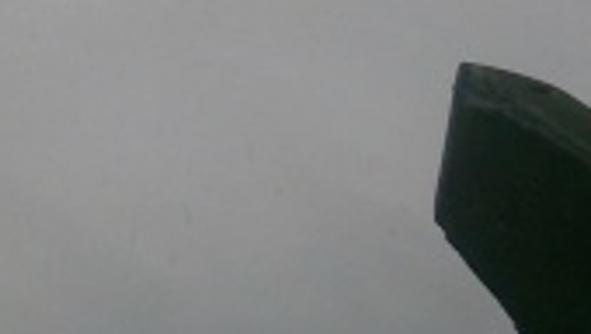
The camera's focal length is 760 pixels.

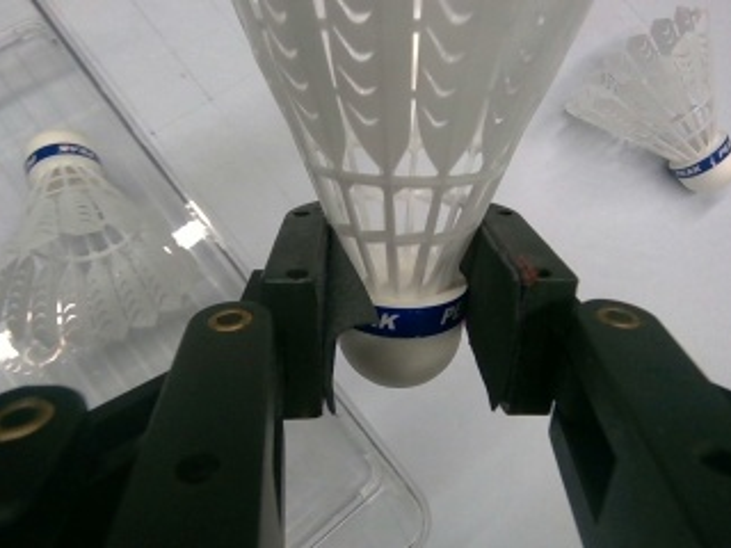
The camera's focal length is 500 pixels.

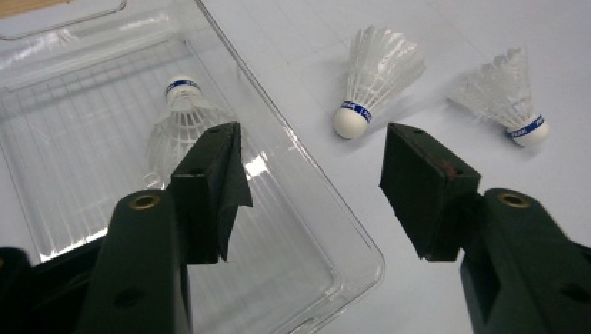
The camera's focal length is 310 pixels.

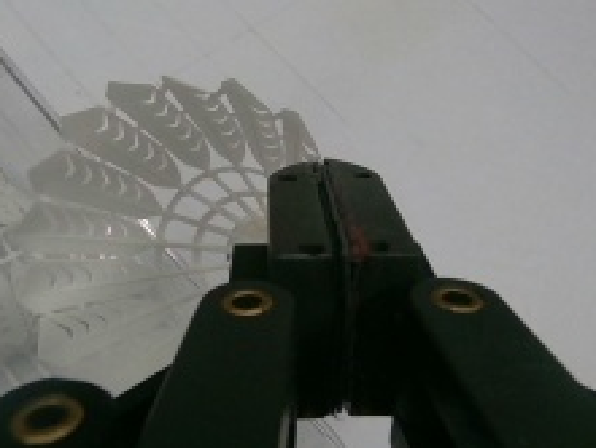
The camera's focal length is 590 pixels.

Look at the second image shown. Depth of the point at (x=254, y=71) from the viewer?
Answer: About 23.0 cm.
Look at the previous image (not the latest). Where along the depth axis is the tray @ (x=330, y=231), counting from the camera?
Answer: About 21.5 cm.
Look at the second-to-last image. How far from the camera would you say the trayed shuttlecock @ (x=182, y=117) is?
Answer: About 22.8 cm.
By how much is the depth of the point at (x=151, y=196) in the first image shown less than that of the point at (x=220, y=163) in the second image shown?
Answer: 4.8 cm.
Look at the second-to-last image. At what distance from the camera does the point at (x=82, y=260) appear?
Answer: About 6.8 cm.
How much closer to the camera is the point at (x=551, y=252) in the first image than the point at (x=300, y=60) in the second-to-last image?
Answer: 18.9 cm.
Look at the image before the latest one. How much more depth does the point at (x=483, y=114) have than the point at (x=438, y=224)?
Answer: About 18.1 cm.
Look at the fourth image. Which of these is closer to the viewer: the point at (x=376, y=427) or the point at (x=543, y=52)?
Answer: The point at (x=376, y=427).
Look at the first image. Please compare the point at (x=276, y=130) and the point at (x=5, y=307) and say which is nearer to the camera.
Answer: The point at (x=5, y=307).
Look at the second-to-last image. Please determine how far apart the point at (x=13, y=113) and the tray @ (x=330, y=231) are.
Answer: About 24.5 cm.
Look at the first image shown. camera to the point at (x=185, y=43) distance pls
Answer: About 20.5 cm.
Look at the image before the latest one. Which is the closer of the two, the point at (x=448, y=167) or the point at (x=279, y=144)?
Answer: The point at (x=448, y=167).
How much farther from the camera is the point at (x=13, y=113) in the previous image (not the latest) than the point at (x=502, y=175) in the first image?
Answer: 13.1 cm.
